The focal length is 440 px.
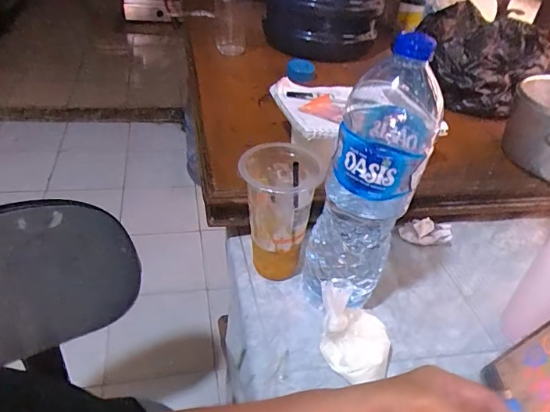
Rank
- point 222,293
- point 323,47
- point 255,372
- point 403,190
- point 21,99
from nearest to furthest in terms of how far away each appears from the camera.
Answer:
point 403,190, point 255,372, point 323,47, point 222,293, point 21,99

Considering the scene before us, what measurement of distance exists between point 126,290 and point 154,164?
1.376 m

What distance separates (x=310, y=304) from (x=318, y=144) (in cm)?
19.4

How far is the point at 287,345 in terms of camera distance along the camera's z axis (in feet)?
1.585

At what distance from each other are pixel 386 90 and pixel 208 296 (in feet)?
4.111

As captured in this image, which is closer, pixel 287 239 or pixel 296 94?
pixel 287 239

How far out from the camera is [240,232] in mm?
619

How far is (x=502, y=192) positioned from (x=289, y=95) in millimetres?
340

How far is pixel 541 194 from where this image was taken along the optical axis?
67.5cm

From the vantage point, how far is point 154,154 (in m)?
2.054

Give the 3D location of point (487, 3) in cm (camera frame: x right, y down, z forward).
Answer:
(55.0, -52.4, 113.7)

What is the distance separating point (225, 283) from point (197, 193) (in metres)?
0.616

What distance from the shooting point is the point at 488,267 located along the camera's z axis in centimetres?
61.6

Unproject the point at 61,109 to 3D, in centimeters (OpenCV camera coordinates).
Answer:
(-112.7, -50.9, 234.0)

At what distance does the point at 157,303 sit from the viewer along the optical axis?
1.549m

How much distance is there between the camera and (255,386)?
0.452 m

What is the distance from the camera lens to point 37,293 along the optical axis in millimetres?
674

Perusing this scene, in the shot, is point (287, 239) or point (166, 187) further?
point (166, 187)

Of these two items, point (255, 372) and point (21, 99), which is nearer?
point (255, 372)

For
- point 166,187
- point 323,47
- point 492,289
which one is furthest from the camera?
point 166,187

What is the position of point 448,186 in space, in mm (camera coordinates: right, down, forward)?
(247, -27, 625)

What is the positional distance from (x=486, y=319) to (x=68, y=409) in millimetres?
473

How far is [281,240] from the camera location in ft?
1.619
